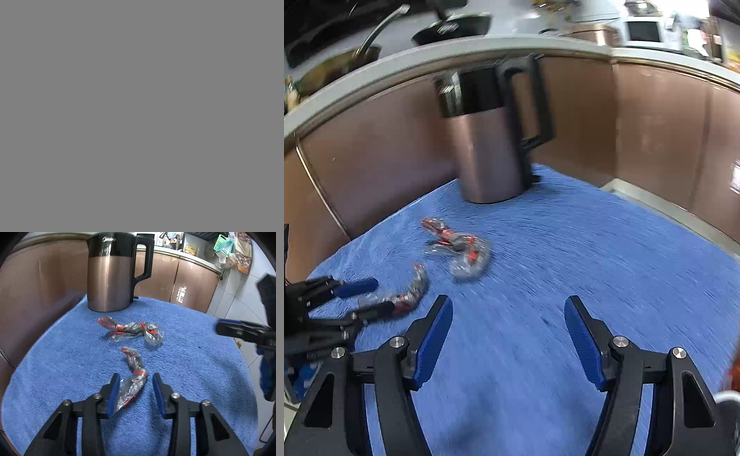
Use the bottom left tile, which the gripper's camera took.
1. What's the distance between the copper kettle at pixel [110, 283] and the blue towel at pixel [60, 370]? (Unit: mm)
About 237 millimetres.
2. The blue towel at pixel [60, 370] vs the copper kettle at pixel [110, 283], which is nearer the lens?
The blue towel.
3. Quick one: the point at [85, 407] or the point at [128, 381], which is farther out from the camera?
The point at [128, 381].
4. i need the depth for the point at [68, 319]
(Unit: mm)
About 251 millimetres.
